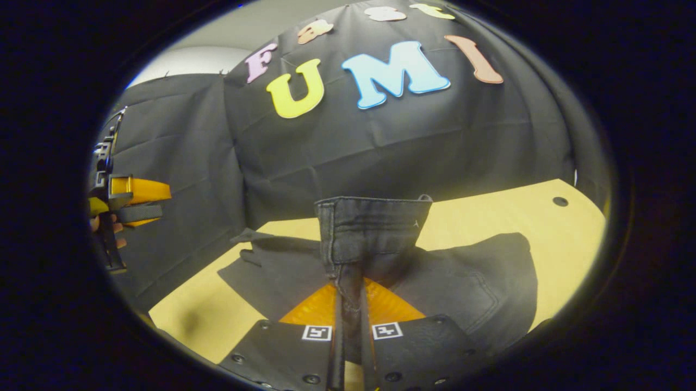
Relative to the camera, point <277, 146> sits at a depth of 73.3 centimetres.
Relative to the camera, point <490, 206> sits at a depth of 31.5 centimetres.
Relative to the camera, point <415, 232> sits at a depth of 14.2 centimetres.
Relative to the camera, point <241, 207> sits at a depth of 99.1 centimetres.
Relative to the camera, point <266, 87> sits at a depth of 63.6 centimetres.
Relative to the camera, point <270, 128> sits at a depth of 71.0 centimetres.
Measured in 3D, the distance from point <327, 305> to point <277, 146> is 80.7 centimetres.
